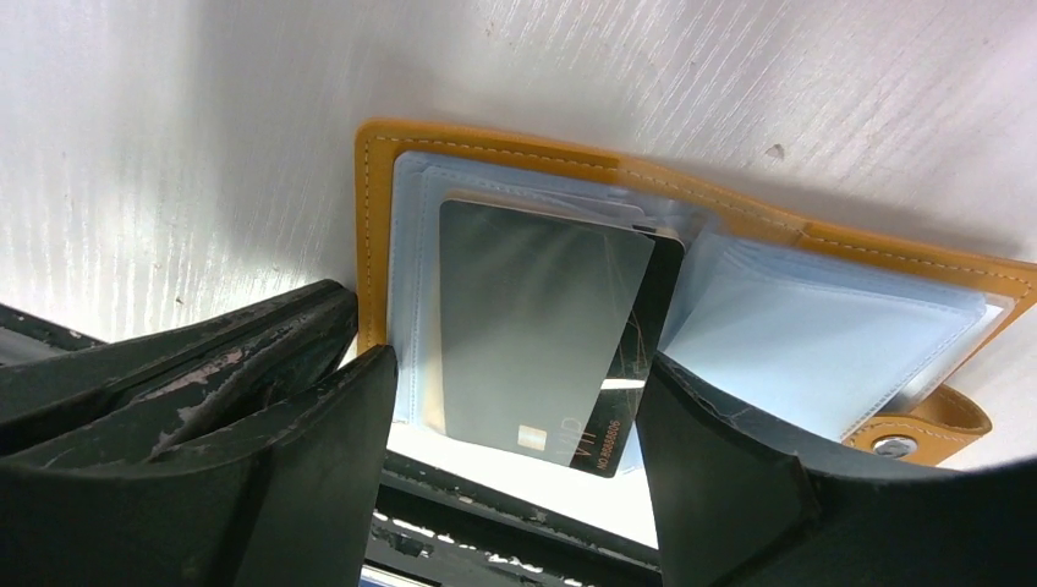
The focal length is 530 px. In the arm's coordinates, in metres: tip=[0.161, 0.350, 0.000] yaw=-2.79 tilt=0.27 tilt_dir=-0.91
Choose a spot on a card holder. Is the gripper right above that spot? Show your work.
Card holder: at (944, 428)
Spot straight below the gripper: (510, 354)
Gap right in the picture ≈ 0.116 m
Gap up in the picture ≈ -0.009 m
Picture right, in the arm's axes = (cos(yaw), sin(yaw)) = (cos(-2.79), sin(-2.79)) = (-0.939, -0.344)
Picture up, in the arm's axes = (-sin(yaw), cos(yaw)) = (0.344, -0.939)
Move = gap right × picture right + gap up × picture up = 0.116 × (-0.939, -0.344) + (-0.009) × (0.344, -0.939) = (-0.112, -0.031) m
Target = tip + move = (0.161, 0.350) + (-0.112, -0.031) = (0.049, 0.319) m
Length of the move = √((-0.112)² + (-0.031)²) = 0.116 m
Lined up (within 0.02 m)? 0.116 ≥ 0.02, so no
